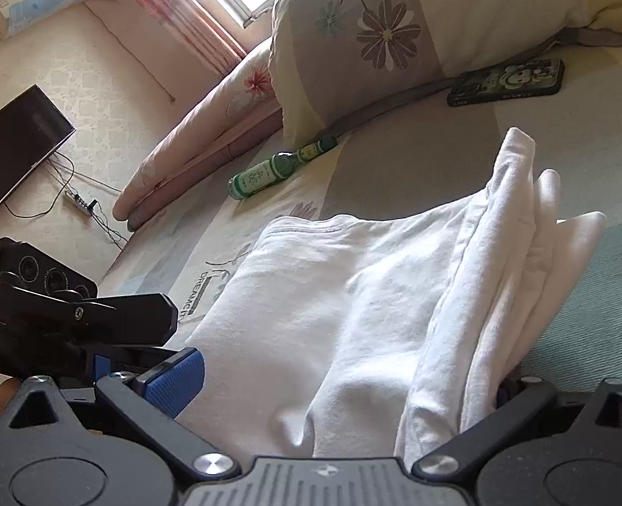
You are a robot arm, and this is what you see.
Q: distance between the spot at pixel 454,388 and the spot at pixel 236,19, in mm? Around 2972 mm.
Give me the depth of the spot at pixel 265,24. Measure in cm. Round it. Around 239 cm.
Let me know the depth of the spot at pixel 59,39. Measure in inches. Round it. Around 77 in.
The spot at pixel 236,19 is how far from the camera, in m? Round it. Around 2.41 m.
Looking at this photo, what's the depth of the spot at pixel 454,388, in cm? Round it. Around 9 cm.
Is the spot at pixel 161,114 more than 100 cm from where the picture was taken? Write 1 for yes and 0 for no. 1
